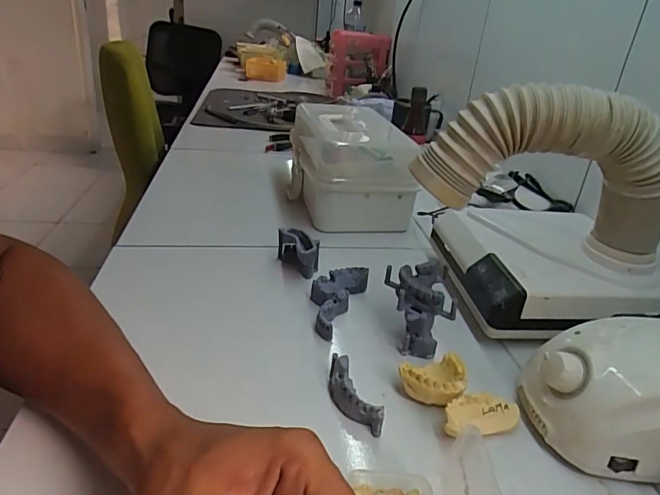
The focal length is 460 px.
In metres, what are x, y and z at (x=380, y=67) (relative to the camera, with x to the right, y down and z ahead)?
(0.165, -0.588, 1.464)

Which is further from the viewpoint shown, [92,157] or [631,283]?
[92,157]

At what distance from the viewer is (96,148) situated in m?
2.424

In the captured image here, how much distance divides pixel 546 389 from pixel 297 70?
1610 millimetres

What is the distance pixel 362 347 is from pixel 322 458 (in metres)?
0.212

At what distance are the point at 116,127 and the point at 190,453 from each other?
3.028 feet

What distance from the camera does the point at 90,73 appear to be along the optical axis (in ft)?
6.839

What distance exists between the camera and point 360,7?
4.909 feet

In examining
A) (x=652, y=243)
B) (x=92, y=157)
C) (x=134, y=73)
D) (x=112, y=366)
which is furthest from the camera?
(x=92, y=157)

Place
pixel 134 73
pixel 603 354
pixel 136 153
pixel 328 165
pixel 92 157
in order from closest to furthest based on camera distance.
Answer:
pixel 603 354 → pixel 328 165 → pixel 134 73 → pixel 136 153 → pixel 92 157

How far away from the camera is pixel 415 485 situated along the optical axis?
0.301m

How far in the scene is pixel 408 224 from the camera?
0.654m

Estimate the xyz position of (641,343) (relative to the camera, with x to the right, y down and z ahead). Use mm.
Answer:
(237, 73, 342)

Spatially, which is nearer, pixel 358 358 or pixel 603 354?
pixel 603 354

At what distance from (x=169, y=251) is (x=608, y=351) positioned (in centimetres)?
46.6

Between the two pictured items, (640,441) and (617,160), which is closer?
(640,441)

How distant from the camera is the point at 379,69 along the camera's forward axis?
4.846 ft

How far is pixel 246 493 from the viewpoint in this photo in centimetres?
23.1

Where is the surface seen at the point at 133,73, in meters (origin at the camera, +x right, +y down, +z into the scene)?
(-0.385, -0.344, 0.906)

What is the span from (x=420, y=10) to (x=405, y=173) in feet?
2.469

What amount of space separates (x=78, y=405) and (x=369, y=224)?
0.425m

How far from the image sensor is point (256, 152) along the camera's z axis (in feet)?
2.929

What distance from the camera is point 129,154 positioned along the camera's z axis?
1.016 meters
